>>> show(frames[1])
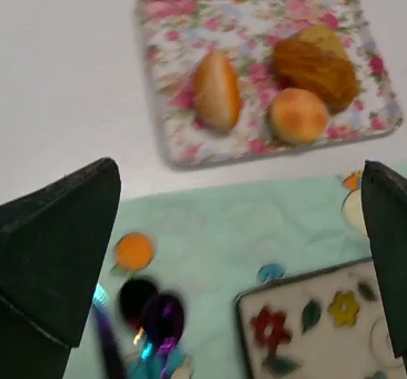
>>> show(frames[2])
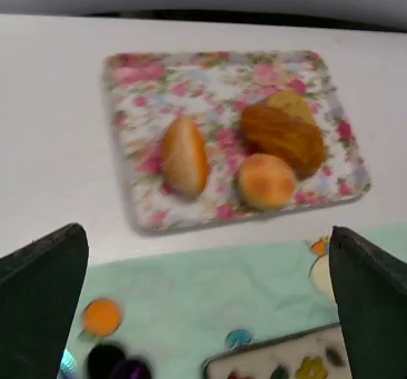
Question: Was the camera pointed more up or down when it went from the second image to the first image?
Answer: down

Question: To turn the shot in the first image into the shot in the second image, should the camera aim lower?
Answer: no

